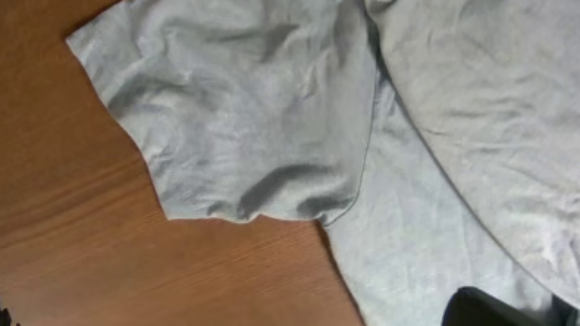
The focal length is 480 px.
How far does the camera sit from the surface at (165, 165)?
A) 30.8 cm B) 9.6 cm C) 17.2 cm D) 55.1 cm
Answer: A
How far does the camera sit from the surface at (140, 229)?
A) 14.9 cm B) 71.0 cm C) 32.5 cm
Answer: C
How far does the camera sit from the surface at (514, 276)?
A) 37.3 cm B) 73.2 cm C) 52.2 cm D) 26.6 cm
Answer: A
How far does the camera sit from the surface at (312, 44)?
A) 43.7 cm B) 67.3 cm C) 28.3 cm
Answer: C
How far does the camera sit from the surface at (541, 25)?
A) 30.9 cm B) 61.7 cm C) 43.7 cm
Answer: A
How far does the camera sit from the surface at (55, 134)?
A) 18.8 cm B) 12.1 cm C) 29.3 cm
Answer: C
